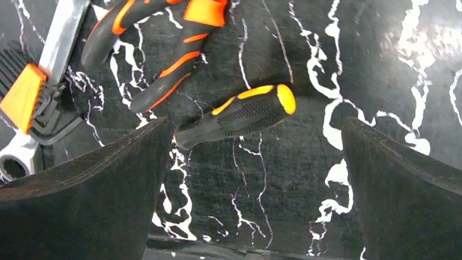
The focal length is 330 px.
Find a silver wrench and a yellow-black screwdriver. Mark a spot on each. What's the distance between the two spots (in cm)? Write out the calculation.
Silver wrench: at (69, 13), depth ≈ 20.4 cm
Yellow-black screwdriver: at (241, 113), depth ≈ 18.8 cm
Gap in the image plane ≈ 12.6 cm
Depth gap = 20.4 - 18.8 = 1.6 cm
Total distance = sqrt(gap in the image plane^2 + depth gap^2) = sqrt(12.6^2 + 1.6^2) = 12.7 cm
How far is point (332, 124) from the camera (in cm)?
20.4
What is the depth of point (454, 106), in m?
0.184
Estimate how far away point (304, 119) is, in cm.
20.7
